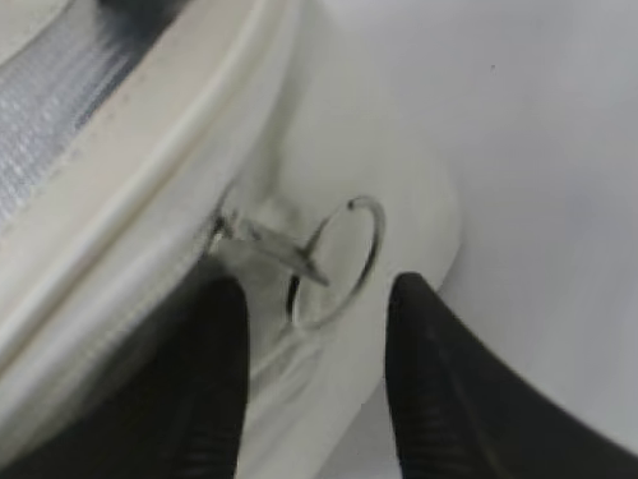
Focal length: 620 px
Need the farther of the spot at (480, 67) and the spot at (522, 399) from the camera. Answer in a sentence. From the camera's viewpoint, the farther of the spot at (480, 67) and the spot at (522, 399) is the spot at (480, 67).
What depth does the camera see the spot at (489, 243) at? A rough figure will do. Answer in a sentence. The estimated depth of the spot at (489, 243) from the camera is 17 cm.
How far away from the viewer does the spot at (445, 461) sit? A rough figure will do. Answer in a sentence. As far as I can tell, the spot at (445, 461) is 8 cm from the camera.
